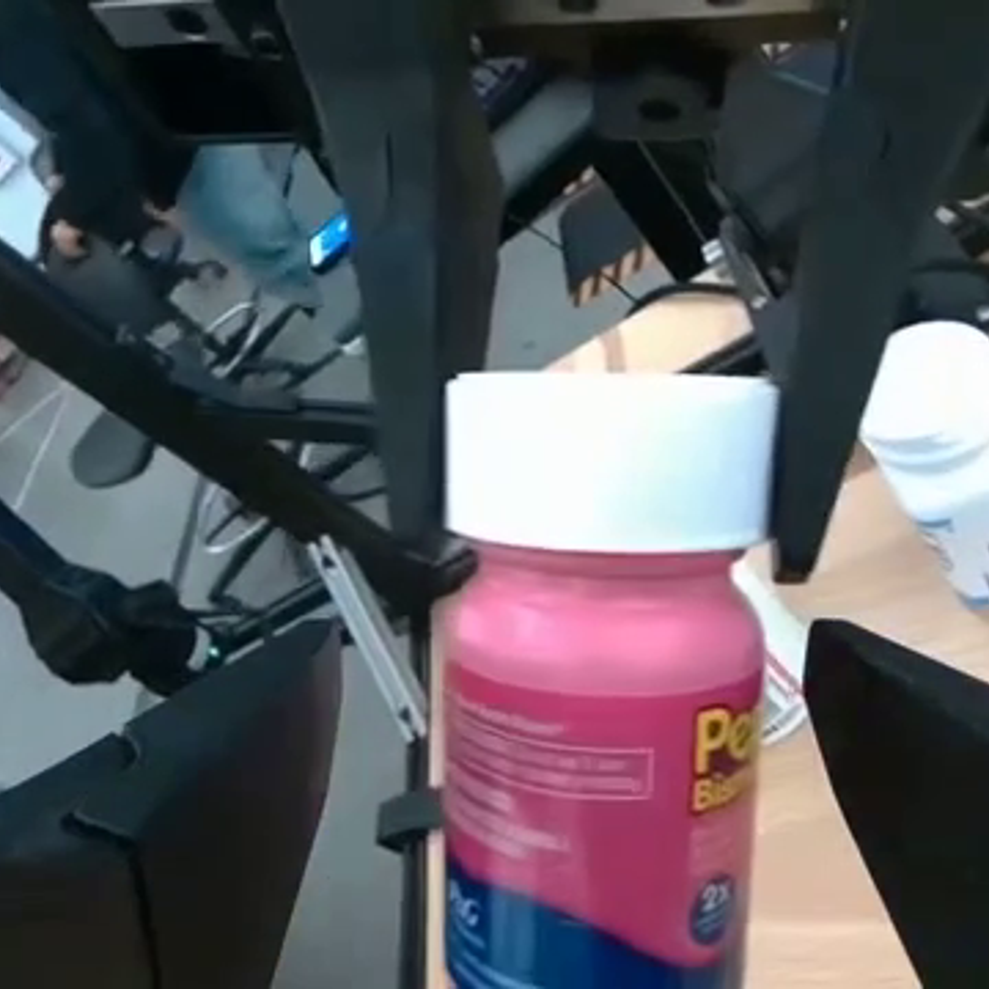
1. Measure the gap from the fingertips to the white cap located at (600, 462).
3.1 centimeters in a straight line.
